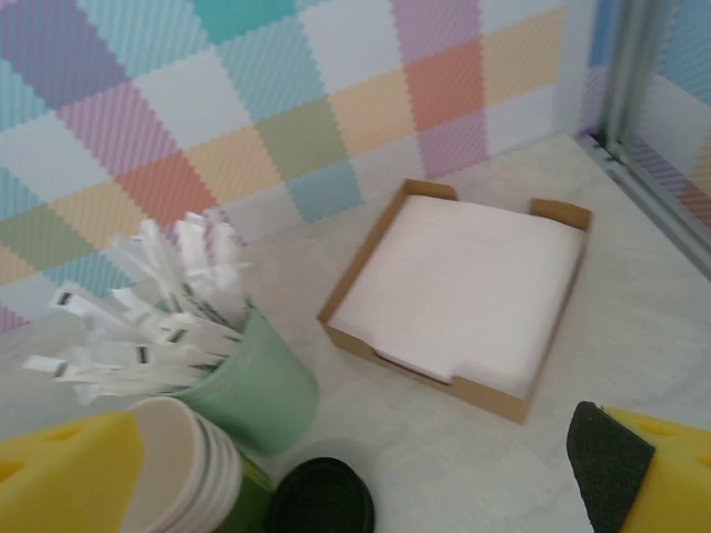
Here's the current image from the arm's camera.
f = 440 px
From the camera's view, relative to the round black lid near (323,502), the brown napkin box near (462,294) is on the right.
Toward the round black lid near (323,502), the brown napkin box near (462,294) must move in the image in this vertical direction: down.
